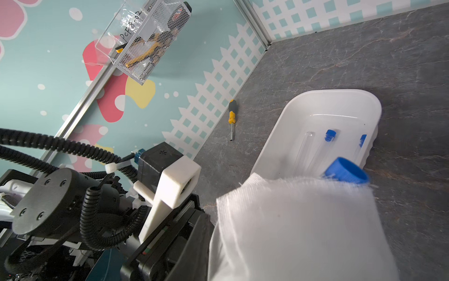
Depth-wise, along the approach, the blue cap at 331,133 lies in front of the fingers by 22 cm.
Centering the tool tip on the blue cap at 331,133 calls for a sideways translation of 22 cm to the right.
